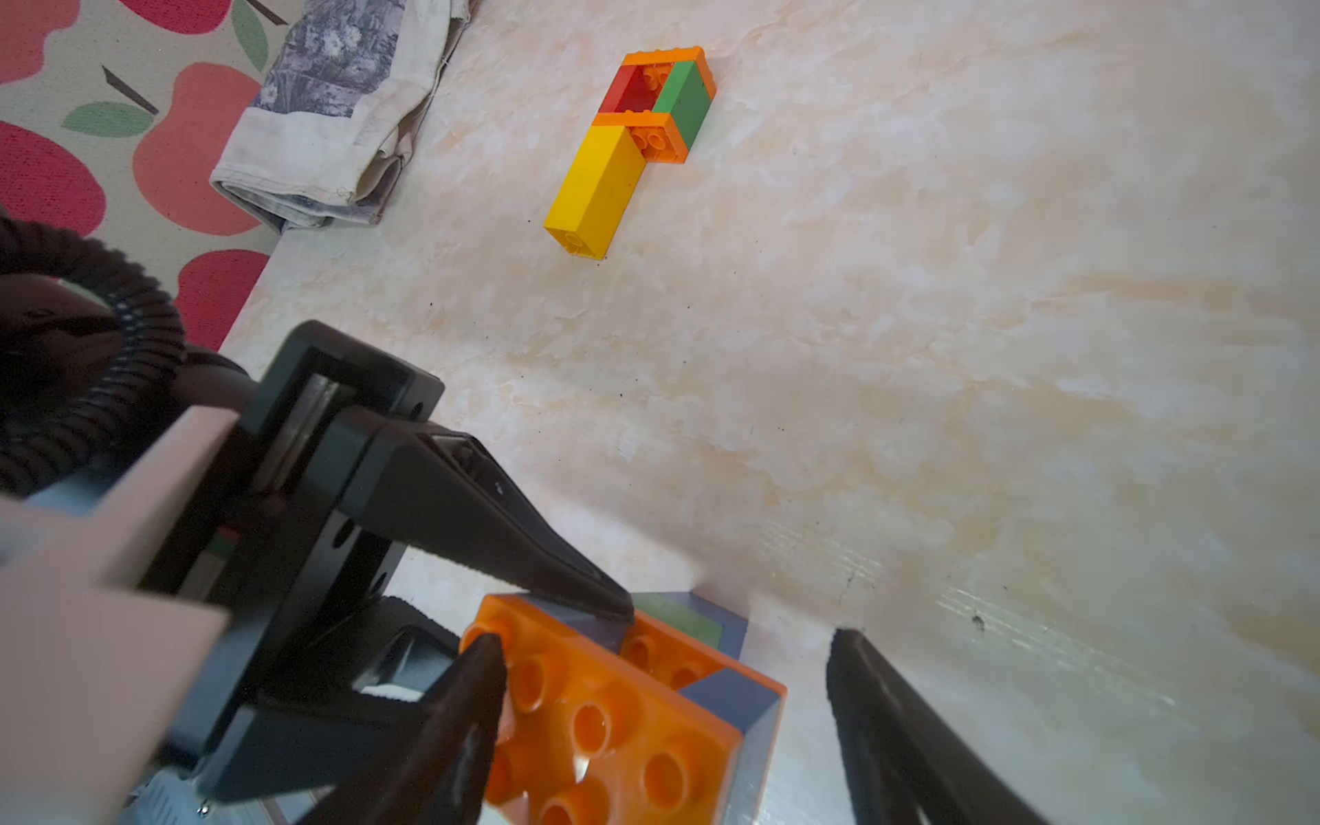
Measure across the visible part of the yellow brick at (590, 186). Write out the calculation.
Actual span ≈ 4.3 cm
Edges: (567, 175), (627, 203)
Span in pixels = √((627 - 567)² + (203 - 175)²) = 66 px
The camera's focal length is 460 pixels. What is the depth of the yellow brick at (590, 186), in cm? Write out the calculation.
Distance = focal length · actual span / span in pixels = 460 · 4.3 / 66 = 30.0 cm
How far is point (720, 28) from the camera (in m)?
0.348
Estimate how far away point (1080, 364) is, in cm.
18.8
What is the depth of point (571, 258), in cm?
33.7
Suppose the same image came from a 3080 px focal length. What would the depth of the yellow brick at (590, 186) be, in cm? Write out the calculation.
Distance = focal length · actual span / span in pixels = 3080 · 4.3 / 66 = 200.7 cm
